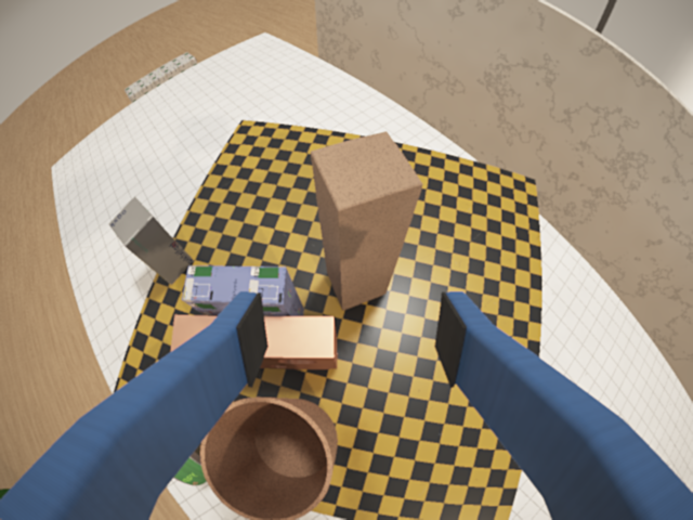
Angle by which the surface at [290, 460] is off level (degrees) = 0
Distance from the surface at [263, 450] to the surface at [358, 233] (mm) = 220
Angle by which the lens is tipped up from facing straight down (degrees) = 25
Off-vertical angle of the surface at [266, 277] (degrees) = 90
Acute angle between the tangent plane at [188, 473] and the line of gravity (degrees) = 41
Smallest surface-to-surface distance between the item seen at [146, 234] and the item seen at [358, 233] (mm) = 155
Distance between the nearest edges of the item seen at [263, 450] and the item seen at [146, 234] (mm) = 174
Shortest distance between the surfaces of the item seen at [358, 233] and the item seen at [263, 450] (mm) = 95
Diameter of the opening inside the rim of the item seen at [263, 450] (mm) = 75
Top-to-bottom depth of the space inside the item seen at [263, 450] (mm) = 114
